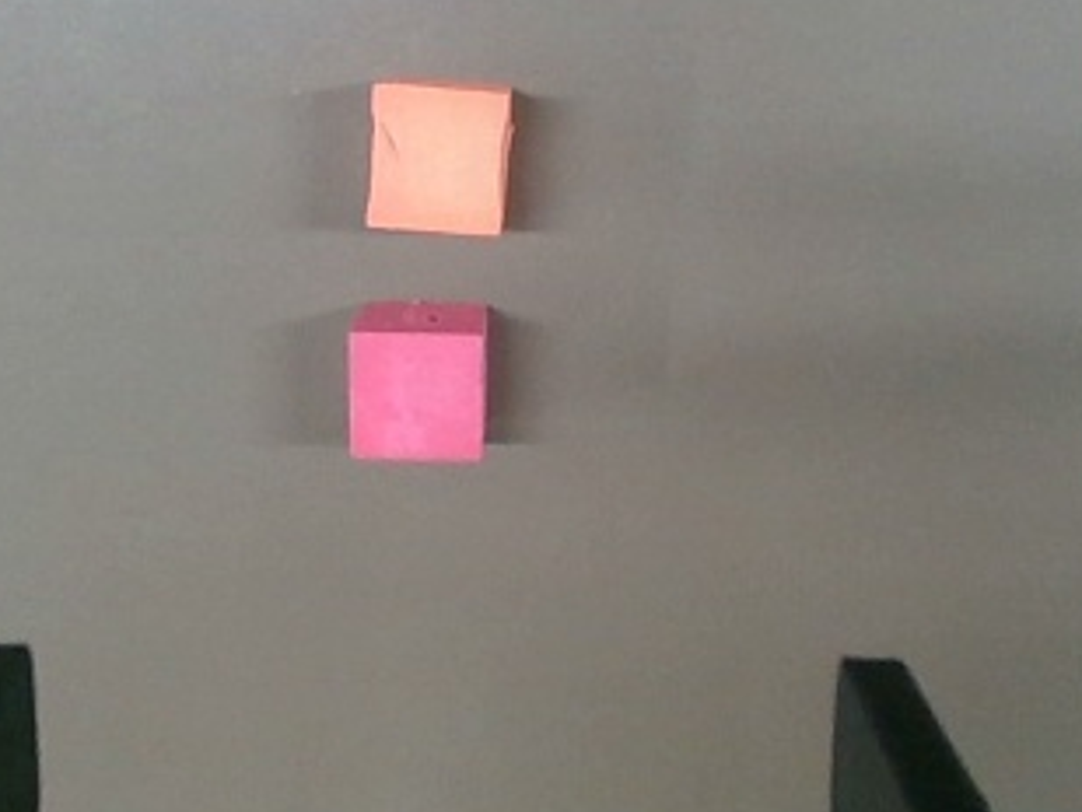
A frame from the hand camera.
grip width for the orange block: 0.061 metres
